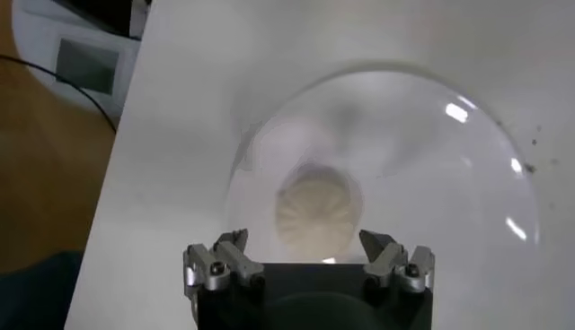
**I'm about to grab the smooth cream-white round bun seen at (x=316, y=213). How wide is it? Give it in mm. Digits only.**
85

